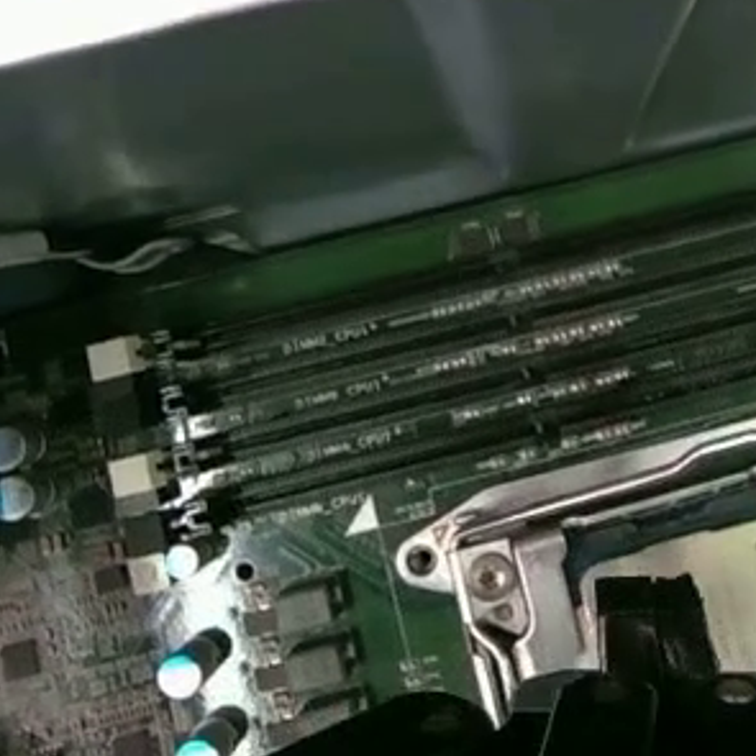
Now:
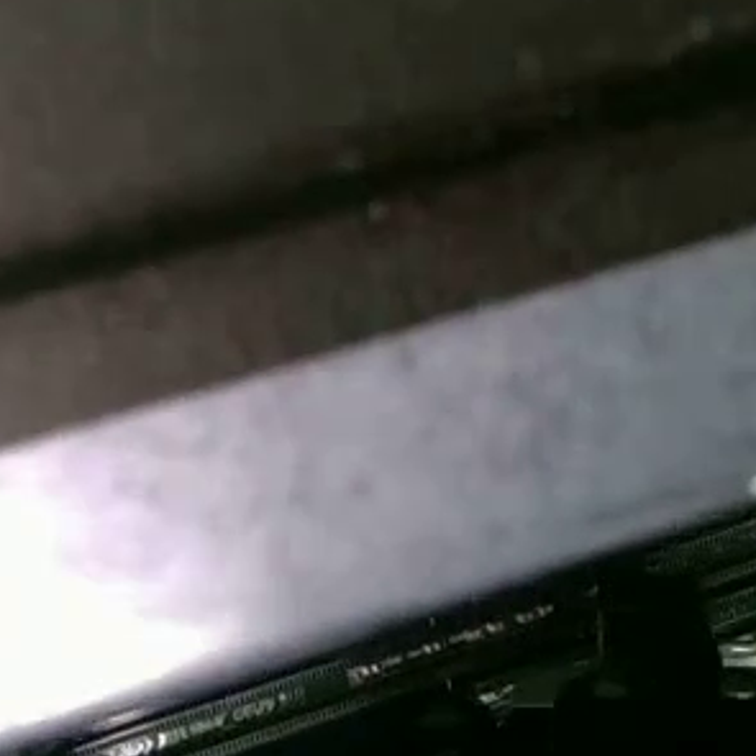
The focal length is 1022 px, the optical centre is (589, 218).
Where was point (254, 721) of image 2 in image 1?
[376, 447]
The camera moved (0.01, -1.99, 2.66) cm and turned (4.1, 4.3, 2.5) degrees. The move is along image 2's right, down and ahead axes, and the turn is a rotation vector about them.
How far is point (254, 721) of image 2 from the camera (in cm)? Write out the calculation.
Same point in image 1: (376, 447)
Lens distortion: small
With the camera's turn undone = (376, 447) rotated by (-4.1, -4.3, -2.5) degrees = (302, 541)
Parallax in y = 541 - 721 = -180 px
Pixels from centre = 541 - 218 = 323 px
Depth = (focal length × move down - pixels from centre × move ahead) / parallax = (1022 × (-1.99) - 323 × 2.66) / (-180) = (-2033.78 - 859.18) / (-180) = -2892.96 / (-180) = 16.1 cm
